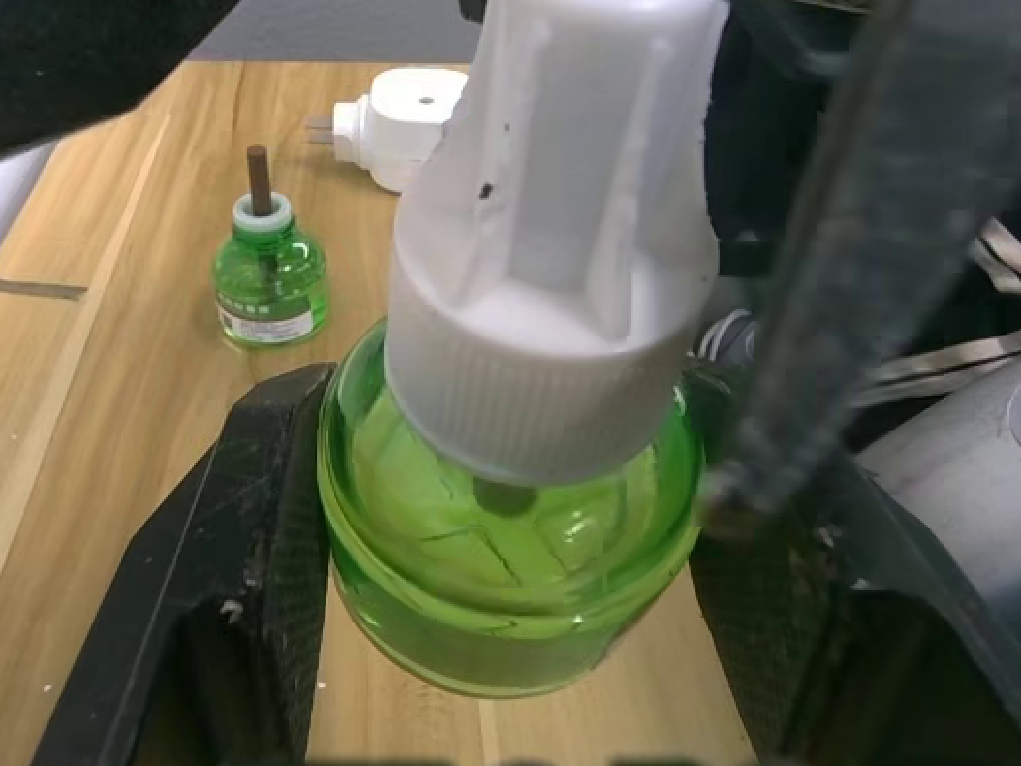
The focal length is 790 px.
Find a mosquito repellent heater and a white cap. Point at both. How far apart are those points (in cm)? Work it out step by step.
Mosquito repellent heater: pixel (406, 121), depth ~ 36.3 cm
White cap: pixel (525, 398), depth ~ 5.8 cm
Offset in the image plane ~ 10.3 cm
Depth offset = 36.3 - 5.8 = 30.5 cm
Distance = sqrt(offset in the image plane**2 + depth offset**2) = sqrt(10.3**2 + 30.5**2) = 32.2 cm
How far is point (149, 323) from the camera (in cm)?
30.0
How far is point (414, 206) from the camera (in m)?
0.061
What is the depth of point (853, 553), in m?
0.061
